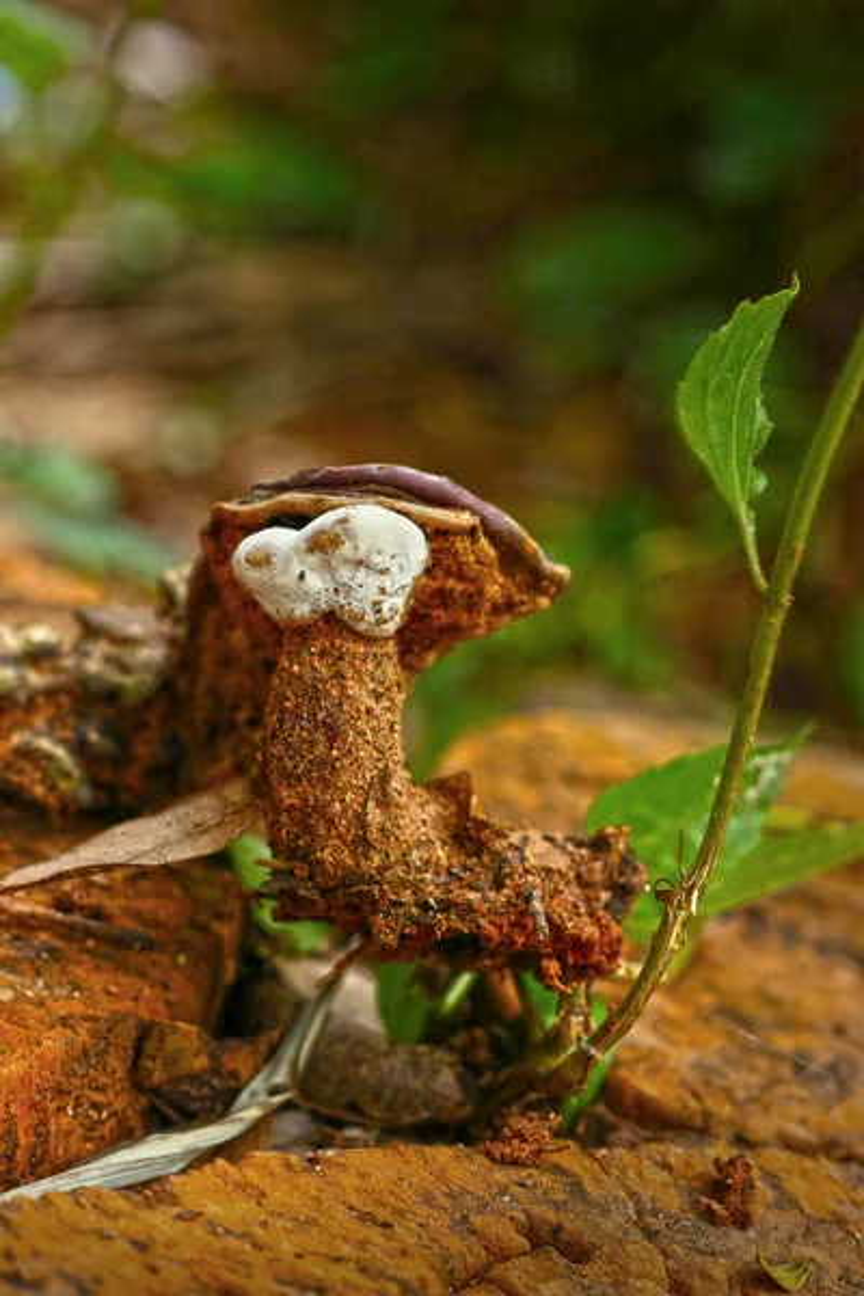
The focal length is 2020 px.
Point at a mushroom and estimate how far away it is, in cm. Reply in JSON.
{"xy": [346, 726], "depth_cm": 31.6}
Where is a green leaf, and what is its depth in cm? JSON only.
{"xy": [733, 409], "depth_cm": 30.3}
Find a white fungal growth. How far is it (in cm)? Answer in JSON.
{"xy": [338, 569], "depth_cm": 30.7}
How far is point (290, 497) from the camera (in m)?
0.314
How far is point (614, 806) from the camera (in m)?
0.364
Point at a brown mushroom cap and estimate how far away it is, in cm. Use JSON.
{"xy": [456, 538], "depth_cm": 31.8}
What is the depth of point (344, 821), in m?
0.313
